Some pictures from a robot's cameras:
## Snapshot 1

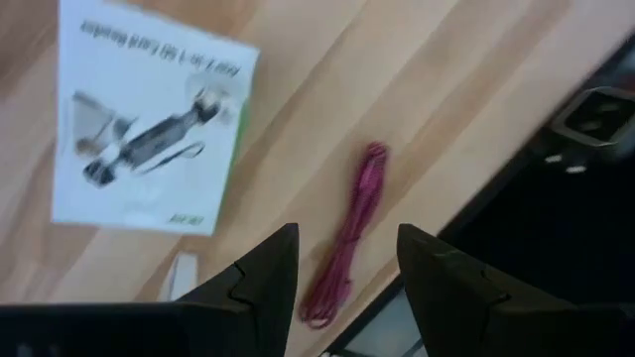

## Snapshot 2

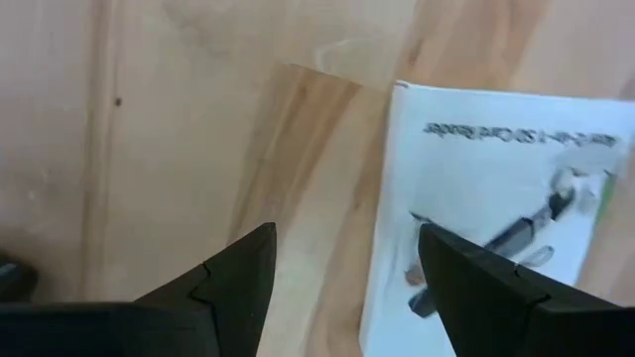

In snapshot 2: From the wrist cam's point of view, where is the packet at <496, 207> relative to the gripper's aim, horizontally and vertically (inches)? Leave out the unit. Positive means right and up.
[2.2, 0.2]

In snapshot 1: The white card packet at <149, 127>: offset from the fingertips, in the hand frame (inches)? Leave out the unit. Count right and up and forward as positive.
[-3.8, 1.0, 2.5]

